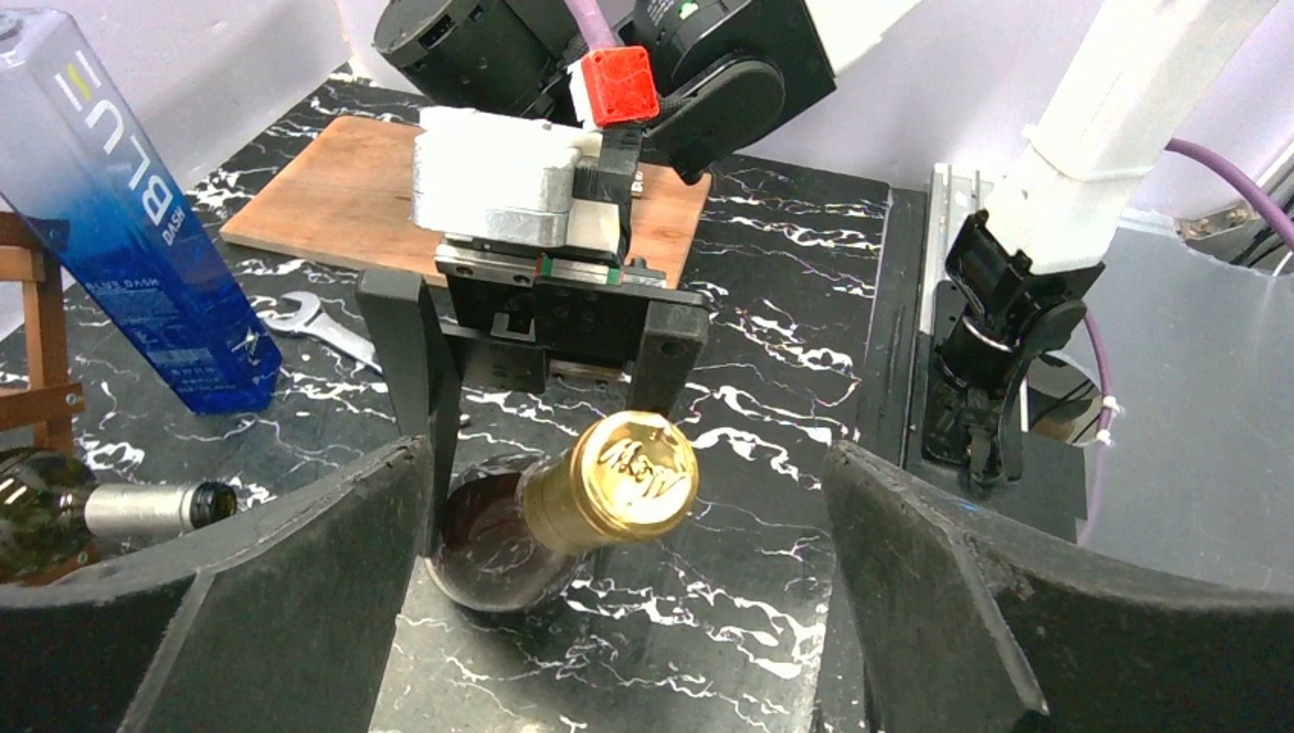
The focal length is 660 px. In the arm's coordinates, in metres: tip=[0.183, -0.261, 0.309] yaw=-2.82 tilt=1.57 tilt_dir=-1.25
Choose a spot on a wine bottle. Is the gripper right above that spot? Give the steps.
Wine bottle: at (64, 510)
Where the gripper would land: (624, 451)
Offset right in the image ≈ -0.308 m
Offset up in the image ≈ 0.090 m, ignoring height (the point only appears below the landing spot because of the viewpoint)
Image right, in the arm's axes = (cos(yaw), sin(yaw)) = (cos(-2.82), sin(-2.82)) = (-0.949, -0.316)
Image up, in the arm's axes = (-sin(yaw), cos(yaw)) = (0.316, -0.949)
Move = offset right × image right + offset up × image up = -0.308 × (-0.949, -0.316) + 0.090 × (0.316, -0.949) = (0.321, 0.012) m
Goal = tip + move = (0.183, -0.261) + (0.321, 0.012) = (0.504, -0.249) m
Distance to move = √(0.321² + 0.012²) = 0.321 m
Lined up (within 0.02 m)? 0.321 ≥ 0.02, so no
